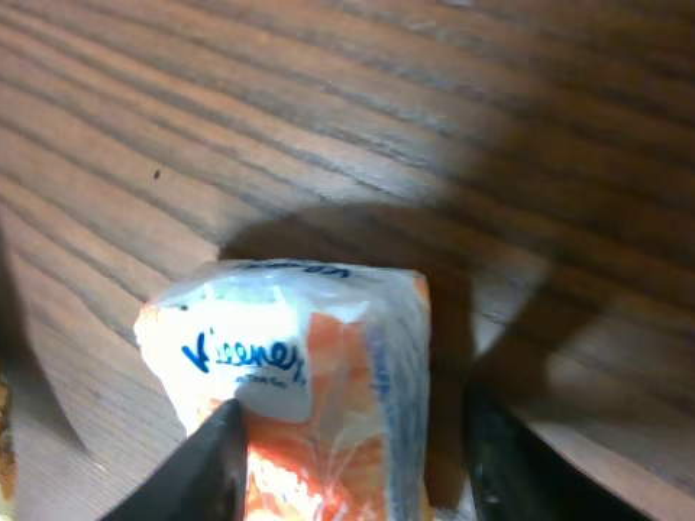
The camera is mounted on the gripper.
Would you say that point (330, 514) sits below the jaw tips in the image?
Yes.
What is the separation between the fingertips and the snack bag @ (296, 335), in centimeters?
My estimate: 2.8 centimeters.
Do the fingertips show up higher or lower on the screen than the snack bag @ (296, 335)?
In the photo, the fingertips appear lower than the snack bag @ (296, 335).
